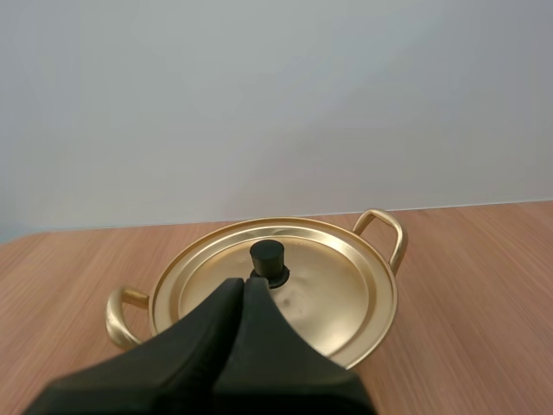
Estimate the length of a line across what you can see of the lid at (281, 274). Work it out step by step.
True span ≈ 16.7 cm
Endpoints: (178, 255), (396, 295)
Span in pixels = sqrt((396 - 178)^2 + (295 - 255)^2) = 222 px
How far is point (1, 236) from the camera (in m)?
0.448
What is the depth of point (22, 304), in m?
0.334
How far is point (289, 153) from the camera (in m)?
0.403
